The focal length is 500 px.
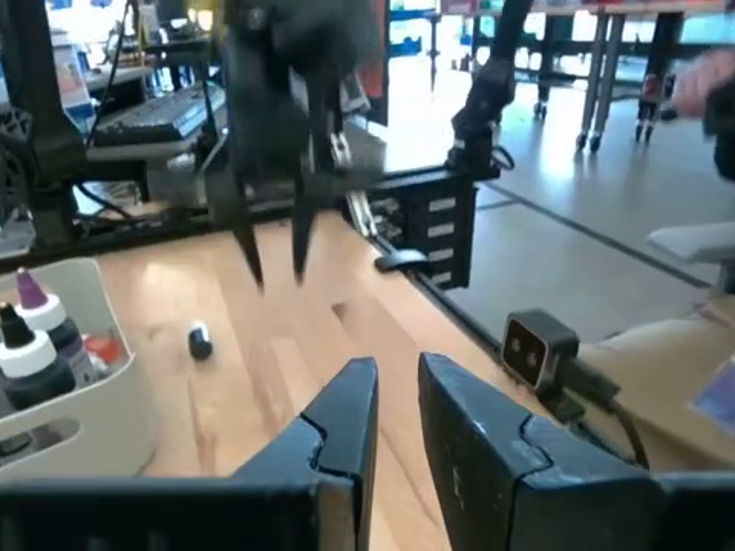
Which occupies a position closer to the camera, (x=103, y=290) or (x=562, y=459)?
(x=562, y=459)

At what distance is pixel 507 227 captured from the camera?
2.769 metres

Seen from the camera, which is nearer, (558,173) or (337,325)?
(337,325)

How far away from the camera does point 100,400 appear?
0.271m

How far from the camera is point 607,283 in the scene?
2.176 metres

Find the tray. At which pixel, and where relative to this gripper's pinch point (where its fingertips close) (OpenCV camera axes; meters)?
(83,433), offset (-0.167, 0.070, 0.163)

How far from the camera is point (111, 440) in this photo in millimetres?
285

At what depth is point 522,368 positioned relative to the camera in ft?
1.188

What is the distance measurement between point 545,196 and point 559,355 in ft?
9.925

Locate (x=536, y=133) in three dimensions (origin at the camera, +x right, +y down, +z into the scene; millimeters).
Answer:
(1499, -1259, 4474)

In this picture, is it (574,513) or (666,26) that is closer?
(574,513)

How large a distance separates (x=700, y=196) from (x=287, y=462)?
11.775 feet

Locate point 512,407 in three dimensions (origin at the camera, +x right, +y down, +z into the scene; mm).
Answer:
(23, 21, 78)

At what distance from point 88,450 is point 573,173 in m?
3.691

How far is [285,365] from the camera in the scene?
15.92 inches

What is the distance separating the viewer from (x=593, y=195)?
3.126 m

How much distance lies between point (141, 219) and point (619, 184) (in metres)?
3.289

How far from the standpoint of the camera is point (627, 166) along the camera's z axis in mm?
3617
